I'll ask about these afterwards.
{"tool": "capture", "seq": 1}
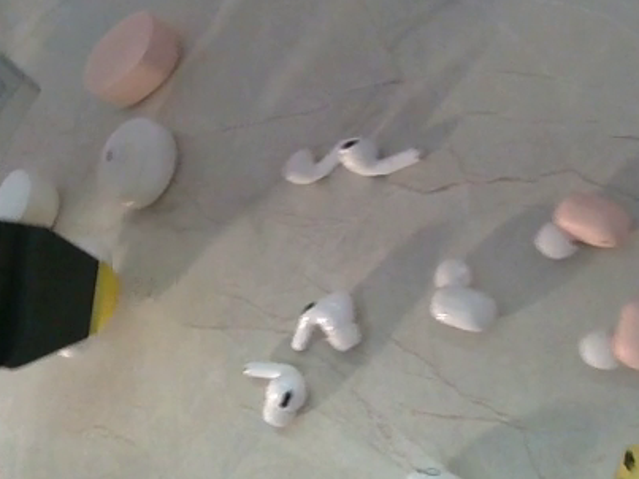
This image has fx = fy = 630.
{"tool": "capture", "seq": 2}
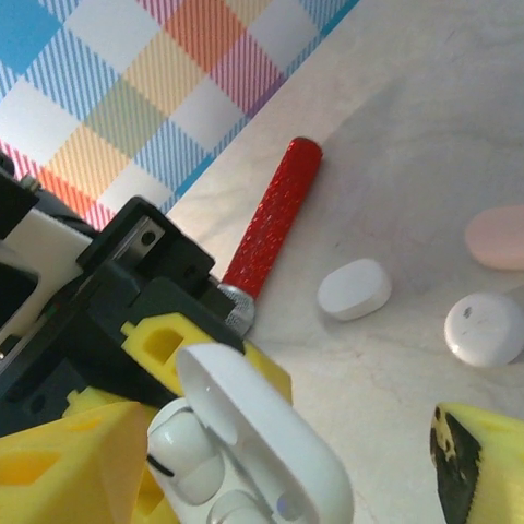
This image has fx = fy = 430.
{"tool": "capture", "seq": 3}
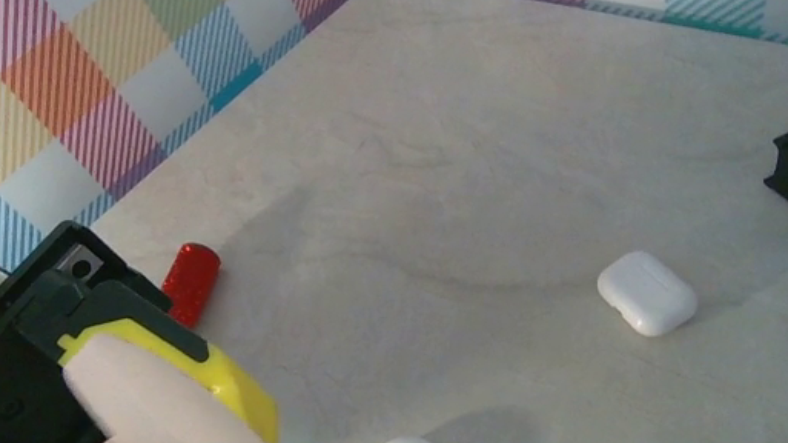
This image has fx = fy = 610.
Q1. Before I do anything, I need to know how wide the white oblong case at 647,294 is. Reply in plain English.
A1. Just about 0.057 m.

